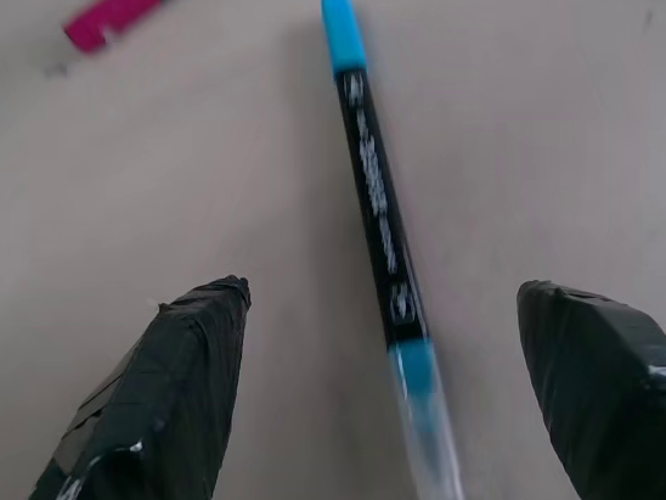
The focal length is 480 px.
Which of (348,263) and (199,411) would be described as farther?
(348,263)

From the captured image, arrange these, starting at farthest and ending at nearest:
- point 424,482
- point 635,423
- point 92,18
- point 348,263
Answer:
1. point 92,18
2. point 348,263
3. point 424,482
4. point 635,423

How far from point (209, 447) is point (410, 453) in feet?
0.148

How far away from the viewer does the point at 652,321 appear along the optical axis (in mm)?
70

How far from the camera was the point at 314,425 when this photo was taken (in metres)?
0.104

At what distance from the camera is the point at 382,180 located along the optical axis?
123 mm

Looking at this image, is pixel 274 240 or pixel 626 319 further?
pixel 274 240

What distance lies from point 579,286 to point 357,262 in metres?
0.053

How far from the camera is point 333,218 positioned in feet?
0.414

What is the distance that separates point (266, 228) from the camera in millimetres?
127

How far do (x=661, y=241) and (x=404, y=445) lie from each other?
0.076m

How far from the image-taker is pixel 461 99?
0.136 m

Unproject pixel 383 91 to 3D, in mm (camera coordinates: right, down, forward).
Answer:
(15, -47, 141)

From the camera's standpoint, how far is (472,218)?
121mm

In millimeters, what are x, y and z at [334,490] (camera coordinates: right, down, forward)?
(0, 50, 98)

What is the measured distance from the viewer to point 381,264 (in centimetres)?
11.4

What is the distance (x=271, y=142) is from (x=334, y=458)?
8.6 cm

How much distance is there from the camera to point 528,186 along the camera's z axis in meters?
0.122

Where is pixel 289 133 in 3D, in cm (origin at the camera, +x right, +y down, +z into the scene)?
(-1.2, -3.4, 13.9)

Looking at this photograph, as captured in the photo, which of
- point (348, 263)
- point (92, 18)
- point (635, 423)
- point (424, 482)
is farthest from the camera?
point (92, 18)

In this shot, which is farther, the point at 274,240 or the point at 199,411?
the point at 274,240
